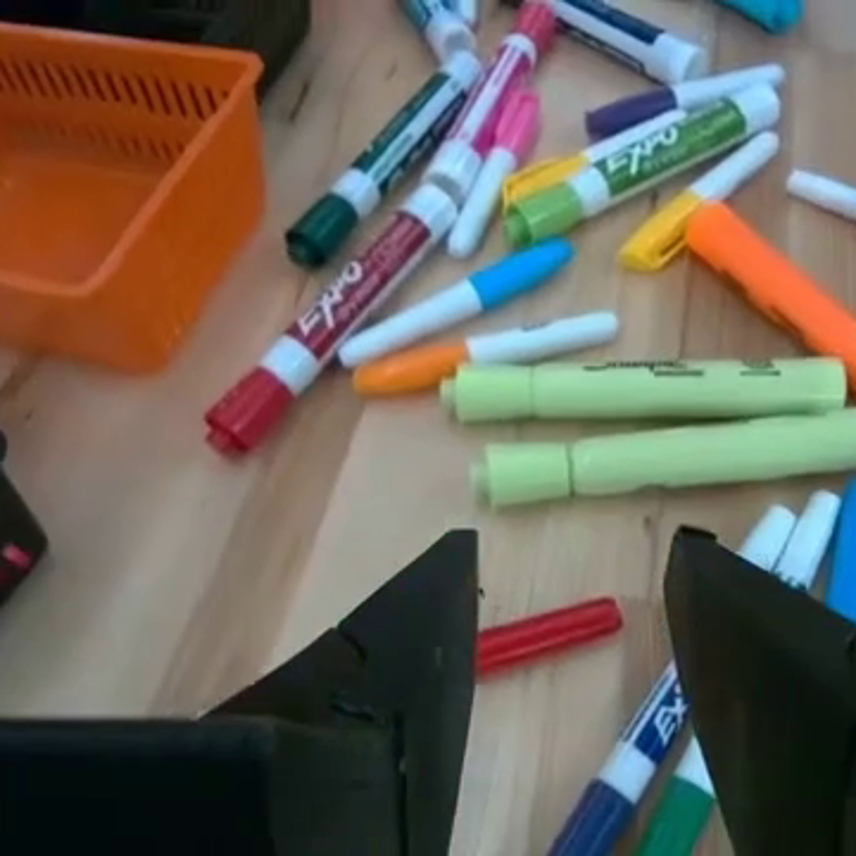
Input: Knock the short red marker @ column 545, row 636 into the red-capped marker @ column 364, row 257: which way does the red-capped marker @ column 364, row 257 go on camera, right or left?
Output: left
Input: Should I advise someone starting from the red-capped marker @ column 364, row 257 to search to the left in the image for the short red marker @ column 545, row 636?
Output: no
